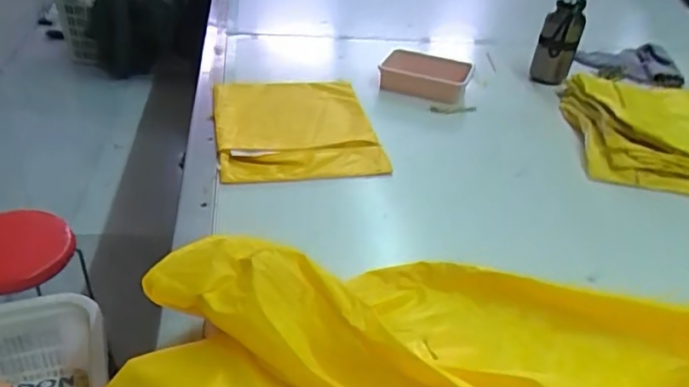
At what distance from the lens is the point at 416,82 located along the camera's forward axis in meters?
1.177

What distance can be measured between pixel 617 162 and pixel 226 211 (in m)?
0.634

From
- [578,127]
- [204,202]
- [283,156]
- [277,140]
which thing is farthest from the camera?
[578,127]

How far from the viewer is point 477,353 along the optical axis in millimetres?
635

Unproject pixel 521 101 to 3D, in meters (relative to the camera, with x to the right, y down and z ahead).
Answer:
(0.357, -0.187, 1.241)

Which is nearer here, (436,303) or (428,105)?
(436,303)

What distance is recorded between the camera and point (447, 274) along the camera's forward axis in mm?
696

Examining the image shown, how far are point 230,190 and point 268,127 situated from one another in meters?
0.192

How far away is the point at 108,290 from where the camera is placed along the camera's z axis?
1.803 meters

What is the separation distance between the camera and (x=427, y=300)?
0.674 m

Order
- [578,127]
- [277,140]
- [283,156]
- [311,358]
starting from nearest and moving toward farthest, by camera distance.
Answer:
[311,358]
[283,156]
[277,140]
[578,127]

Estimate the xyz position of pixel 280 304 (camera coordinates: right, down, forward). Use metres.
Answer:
(-0.061, 0.105, 0.540)

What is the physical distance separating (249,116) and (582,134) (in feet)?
1.918

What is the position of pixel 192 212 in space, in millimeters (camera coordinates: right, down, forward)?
(-214, 26, 796)

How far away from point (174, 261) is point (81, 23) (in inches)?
90.34

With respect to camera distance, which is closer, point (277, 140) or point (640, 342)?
point (640, 342)

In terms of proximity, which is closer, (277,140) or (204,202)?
(204,202)

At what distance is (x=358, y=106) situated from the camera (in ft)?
3.609

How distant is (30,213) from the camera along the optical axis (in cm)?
125.5

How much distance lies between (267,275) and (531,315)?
12.32 inches

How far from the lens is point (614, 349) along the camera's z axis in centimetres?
64.2

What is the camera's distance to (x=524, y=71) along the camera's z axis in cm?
132.9

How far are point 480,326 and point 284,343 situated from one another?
24.5 cm
